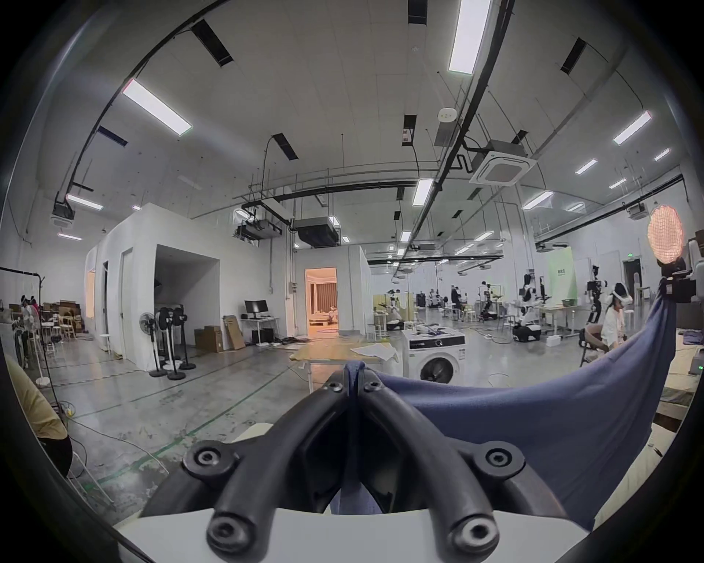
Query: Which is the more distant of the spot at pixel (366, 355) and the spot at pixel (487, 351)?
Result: spot at pixel (487, 351)
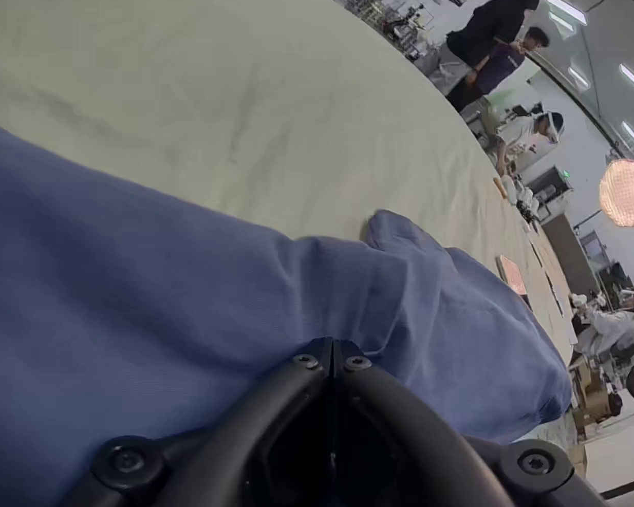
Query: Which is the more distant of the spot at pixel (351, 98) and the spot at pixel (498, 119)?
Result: spot at pixel (498, 119)
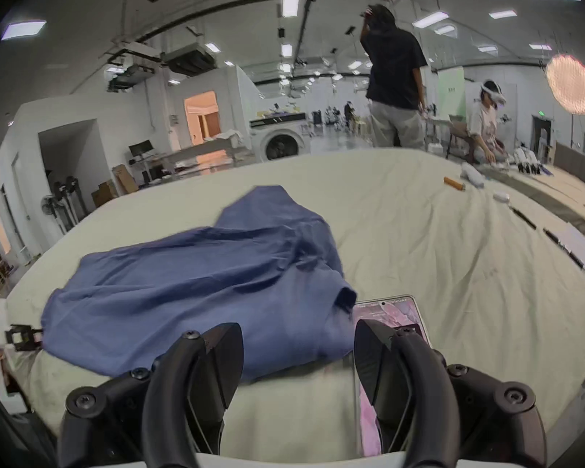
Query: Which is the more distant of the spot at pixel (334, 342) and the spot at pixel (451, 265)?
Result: spot at pixel (451, 265)
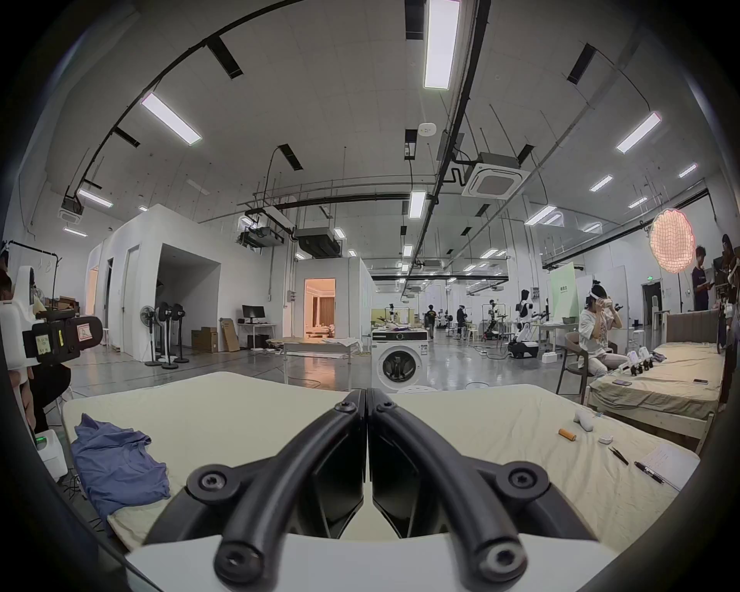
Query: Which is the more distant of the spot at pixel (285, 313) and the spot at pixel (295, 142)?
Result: spot at pixel (285, 313)
